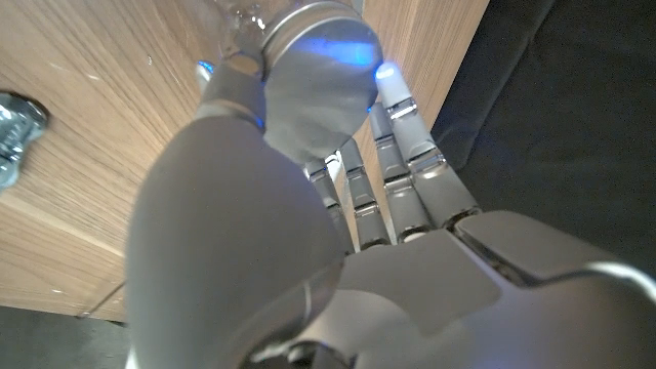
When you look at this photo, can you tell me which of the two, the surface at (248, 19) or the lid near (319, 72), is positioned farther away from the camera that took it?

surface at (248, 19)

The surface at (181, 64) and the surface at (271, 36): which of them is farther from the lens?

surface at (181, 64)

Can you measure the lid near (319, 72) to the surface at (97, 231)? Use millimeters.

264

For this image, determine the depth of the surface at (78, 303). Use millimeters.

272

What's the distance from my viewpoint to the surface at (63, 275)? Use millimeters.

237

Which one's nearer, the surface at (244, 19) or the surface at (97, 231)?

surface at (244, 19)

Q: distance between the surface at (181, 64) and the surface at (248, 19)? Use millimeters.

59

